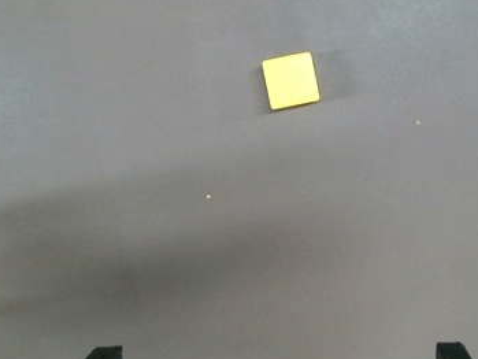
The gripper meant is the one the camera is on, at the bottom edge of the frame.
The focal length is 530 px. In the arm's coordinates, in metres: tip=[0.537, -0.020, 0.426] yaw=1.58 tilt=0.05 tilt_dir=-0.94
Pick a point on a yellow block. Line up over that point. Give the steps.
Yellow block: at (289, 76)
Where the gripper would land: (317, 159)
Error right in the picture ≈ -0.025 m
Error up in the picture ≈ 0.091 m
Picture right, in the arm's axes = (cos(yaw), sin(yaw)) = (cos(1.58), sin(1.58)) = (-0.009, 1.000)
Picture up, in the arm's axes = (-sin(yaw), cos(yaw)) = (-1.000, -0.009)
Move = error right × picture right + error up × picture up = -0.025 × (-0.009, 1.000) + 0.091 × (-1.000, -0.009) = (-0.091, -0.026) m
New position = tip + move = (0.537, -0.020) + (-0.091, -0.026) = (0.446, -0.046) m
Distance to move = √((-0.091)² + (-0.026)²) = 0.095 m
Lined up before moving (within 0.02 m)? 0.095 ≥ 0.02, so no
